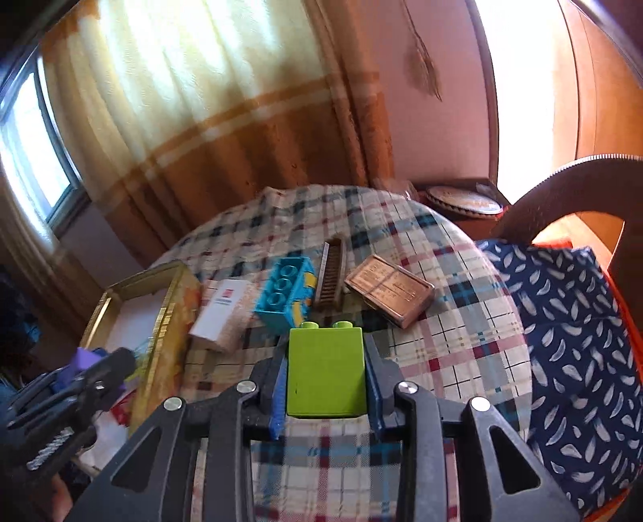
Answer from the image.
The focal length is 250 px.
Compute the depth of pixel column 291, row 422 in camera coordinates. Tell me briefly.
Somewhere near 16.0 cm.
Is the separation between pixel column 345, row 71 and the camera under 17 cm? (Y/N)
N
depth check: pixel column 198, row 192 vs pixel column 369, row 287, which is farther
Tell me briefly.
That's pixel column 198, row 192.
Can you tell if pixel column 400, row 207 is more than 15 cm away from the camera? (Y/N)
Y
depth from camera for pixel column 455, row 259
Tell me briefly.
I'd say 20.8 cm.
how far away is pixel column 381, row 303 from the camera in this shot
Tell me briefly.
Pixel column 381, row 303 sits about 19.2 cm away.
